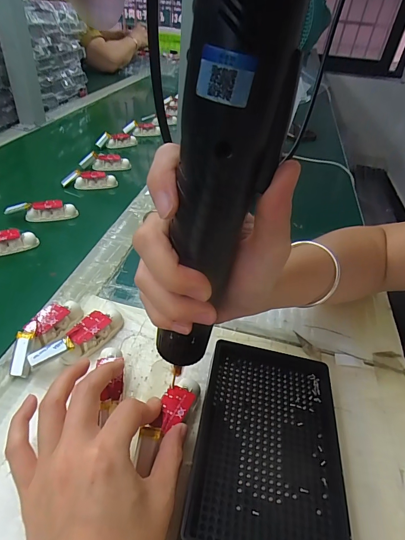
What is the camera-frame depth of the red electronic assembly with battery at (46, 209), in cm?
45.1
